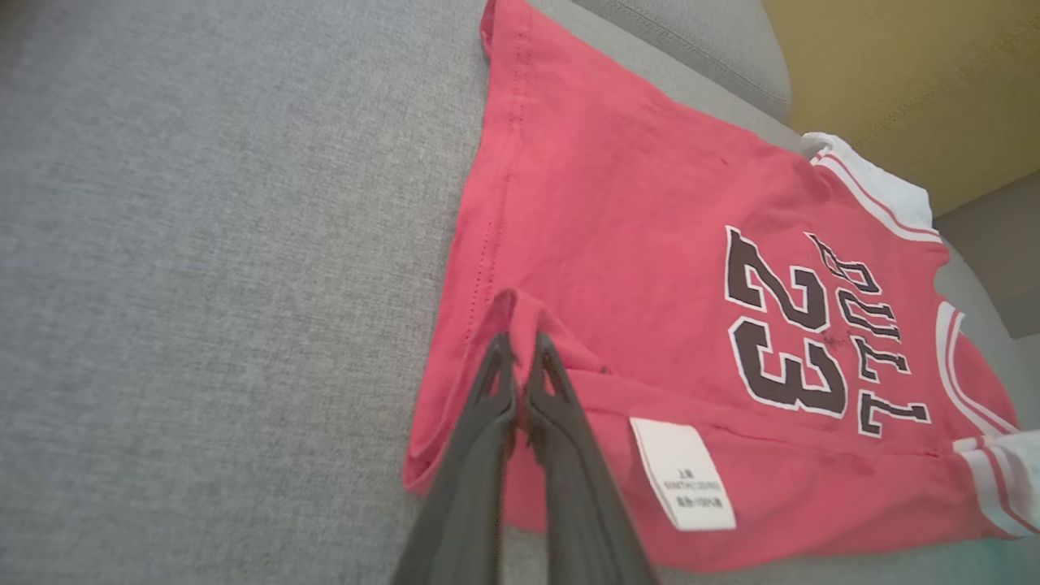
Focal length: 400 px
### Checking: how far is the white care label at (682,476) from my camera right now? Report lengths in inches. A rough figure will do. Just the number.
4

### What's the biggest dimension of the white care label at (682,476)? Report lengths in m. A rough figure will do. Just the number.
0.03

